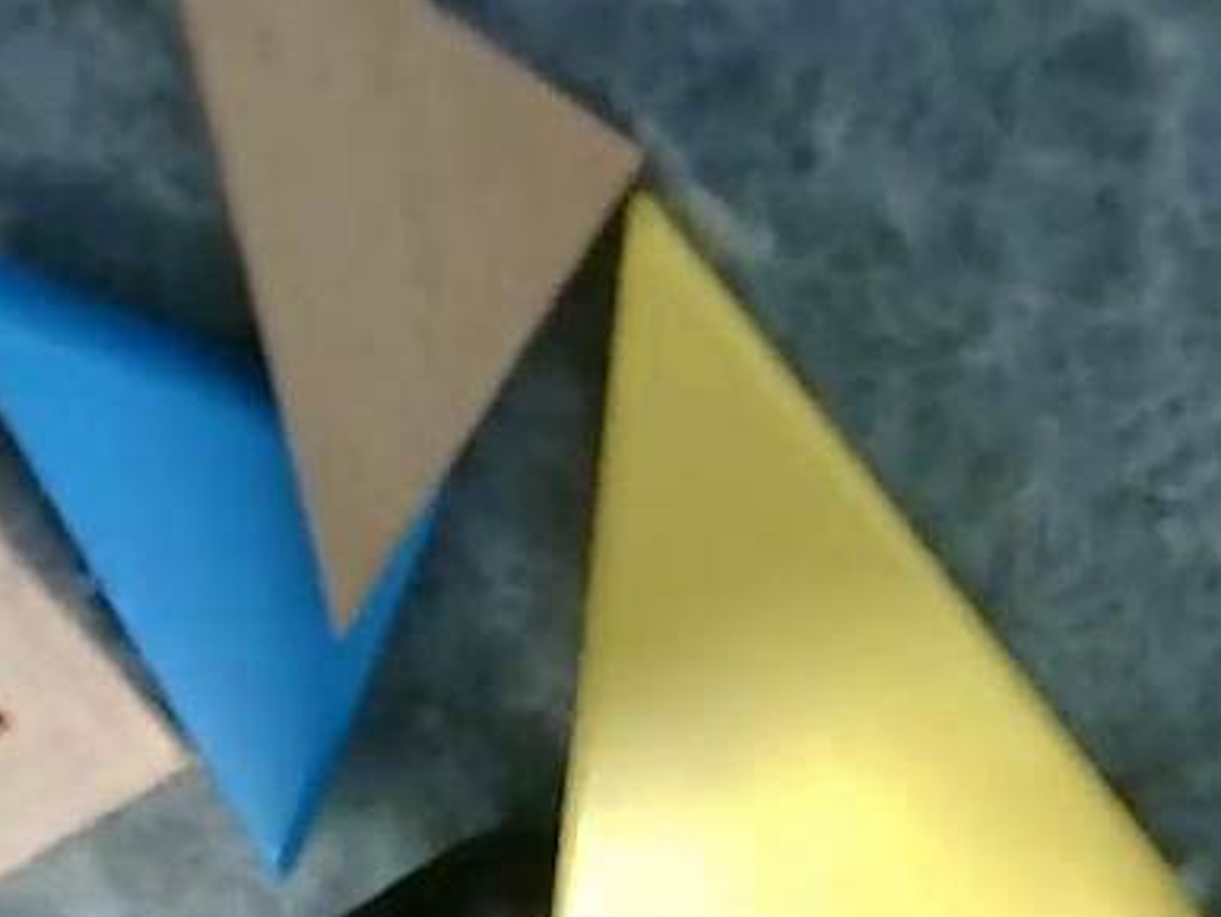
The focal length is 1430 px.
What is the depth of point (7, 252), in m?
0.097
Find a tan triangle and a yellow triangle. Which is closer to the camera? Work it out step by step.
Tan triangle: at (382, 201), depth ≈ 8.4 cm
Yellow triangle: at (794, 864), depth ≈ 10.5 cm
Compare the depths: 8.4 < 10.5
Closer to the camera: tan triangle
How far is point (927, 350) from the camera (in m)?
0.097
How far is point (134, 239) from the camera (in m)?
0.096
